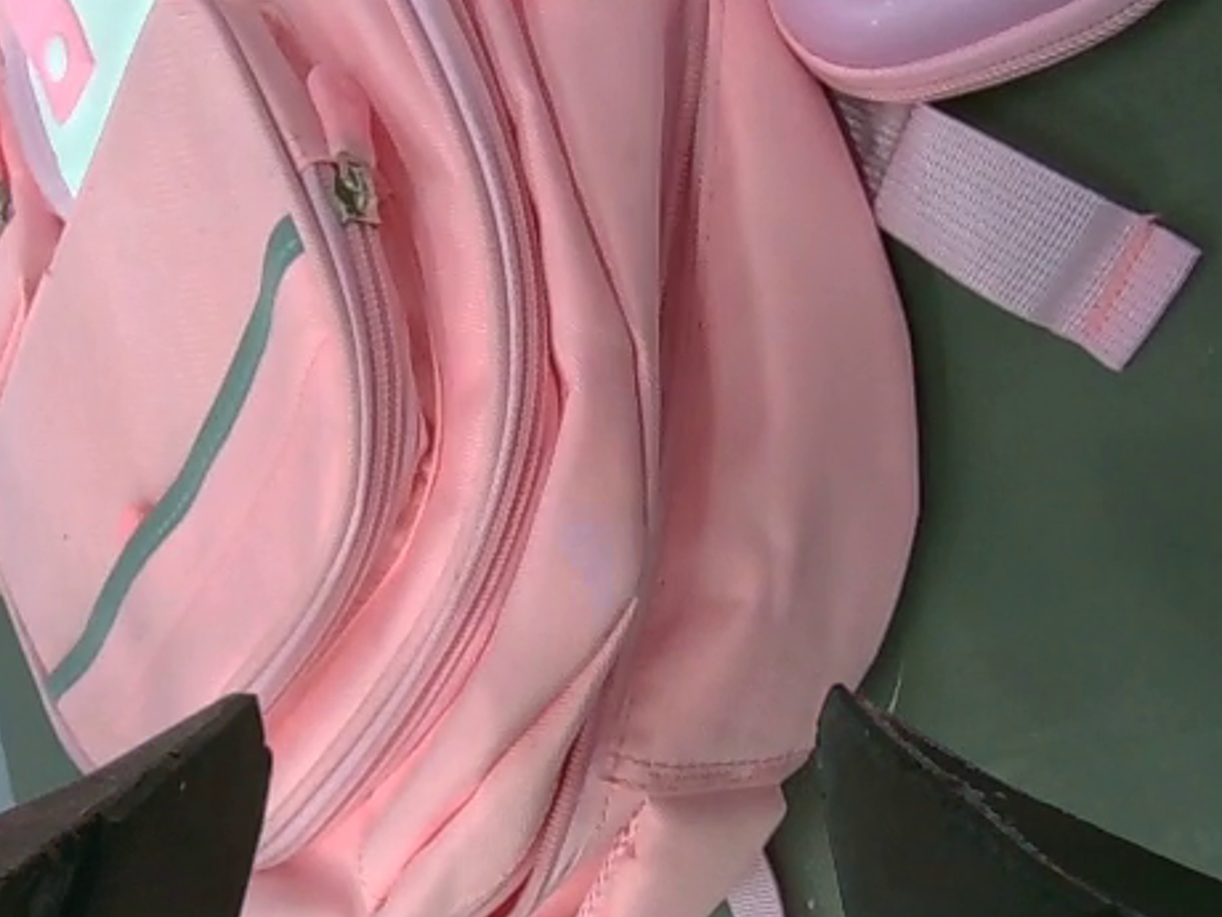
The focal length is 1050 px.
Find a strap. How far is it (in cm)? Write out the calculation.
Location: (1024, 235)
Edges: (850, 138), (1162, 310)
Size in the image = sqrt((1162 - 850)**2 + (310 - 138)**2) = 356 px
True size ~ 7.7 cm
Depth = focal length * true size / size in the image = 1050 * 7.7 / 356 = 22.7 cm
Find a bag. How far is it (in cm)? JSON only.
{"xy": [407, 314], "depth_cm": 20.9}
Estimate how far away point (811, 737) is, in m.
0.24
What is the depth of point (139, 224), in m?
0.27
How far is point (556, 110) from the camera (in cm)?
20.3
